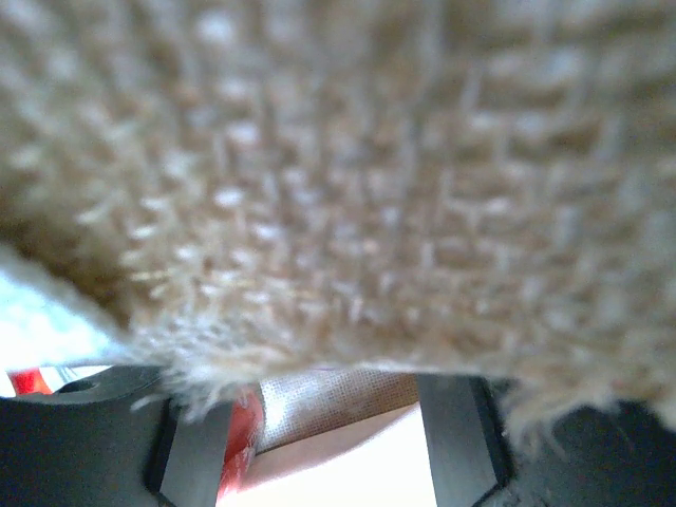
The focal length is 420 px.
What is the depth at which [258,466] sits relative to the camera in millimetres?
40

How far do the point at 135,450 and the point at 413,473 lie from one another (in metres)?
0.021

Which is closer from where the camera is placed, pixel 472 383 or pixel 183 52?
pixel 183 52

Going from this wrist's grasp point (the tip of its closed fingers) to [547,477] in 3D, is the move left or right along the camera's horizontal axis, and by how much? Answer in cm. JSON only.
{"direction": "right", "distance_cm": 1.7}

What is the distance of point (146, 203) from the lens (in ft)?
0.054

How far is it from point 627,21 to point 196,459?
0.034 meters

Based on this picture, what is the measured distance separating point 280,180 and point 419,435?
0.024 m

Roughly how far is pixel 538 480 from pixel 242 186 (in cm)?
3.0

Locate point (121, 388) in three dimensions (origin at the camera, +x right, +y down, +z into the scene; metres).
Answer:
(-0.017, 0.011, 0.034)

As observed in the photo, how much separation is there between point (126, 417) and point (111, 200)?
0.023 meters

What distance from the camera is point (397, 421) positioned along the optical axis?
0.032m

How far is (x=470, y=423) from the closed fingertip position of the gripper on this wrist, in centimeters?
11.9

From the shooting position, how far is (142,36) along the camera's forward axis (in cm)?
1.3

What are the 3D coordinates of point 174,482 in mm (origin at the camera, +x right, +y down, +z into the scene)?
(-11, 16, 29)

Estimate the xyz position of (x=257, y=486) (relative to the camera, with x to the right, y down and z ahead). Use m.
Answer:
(-0.007, 0.022, 0.040)

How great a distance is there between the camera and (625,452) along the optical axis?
0.017m

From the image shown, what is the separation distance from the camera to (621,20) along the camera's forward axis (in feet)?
0.040

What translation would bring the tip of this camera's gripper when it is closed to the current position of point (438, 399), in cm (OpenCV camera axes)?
(1.1, -0.7, -11.6)

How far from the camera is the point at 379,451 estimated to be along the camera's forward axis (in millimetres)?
32

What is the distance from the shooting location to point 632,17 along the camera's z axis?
1.2cm

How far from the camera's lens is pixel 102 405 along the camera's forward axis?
1.28 inches
